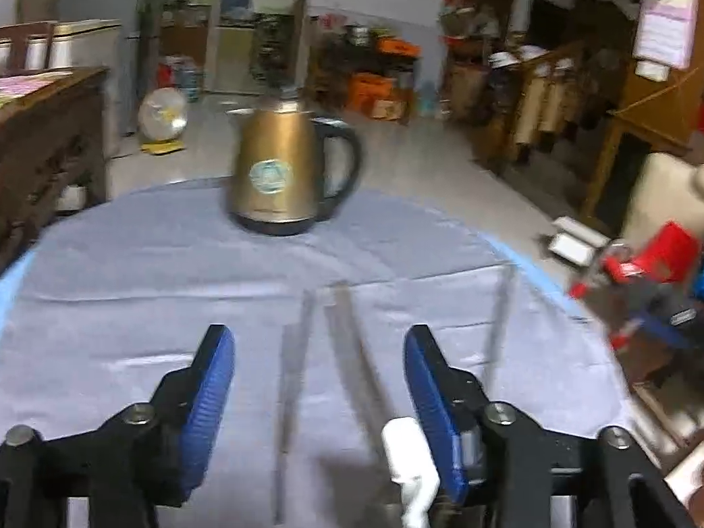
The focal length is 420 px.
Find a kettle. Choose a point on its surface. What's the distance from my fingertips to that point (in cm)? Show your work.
Where the fingertips would meet: pixel (314, 336), depth ≈ 13.1 cm
Kettle: pixel (276, 193), depth ≈ 63.5 cm
Ahead = object depth - fingertip depth = 63.5 - 13.1 = 50.4 cm
Right of the fingertips ≈ -5.9 cm
Down from the fingertips ≈ -8.9 cm
Distance = √(ahead² + right² + down²) = √(50.4² + (-5.9)² + (-8.9)²) = 51.5 cm
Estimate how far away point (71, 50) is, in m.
1.431
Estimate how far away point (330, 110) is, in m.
4.288
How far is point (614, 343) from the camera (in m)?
1.311
